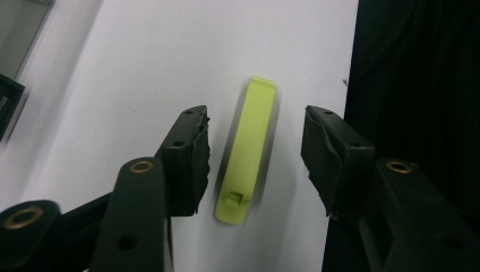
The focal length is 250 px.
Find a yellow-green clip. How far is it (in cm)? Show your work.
Pixel: (247, 151)
Endpoints: (228, 222), (266, 79)
Size in the image = √((266 − 228)² + (222 − 79)²) = 148 px
True size ≈ 6.7 cm
Depth = focal length × true size ÷ size in the image = 250 × 6.7 ÷ 148 = 11.3 cm
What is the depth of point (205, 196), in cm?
11.0
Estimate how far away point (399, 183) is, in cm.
6.5
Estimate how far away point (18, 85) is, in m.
0.106
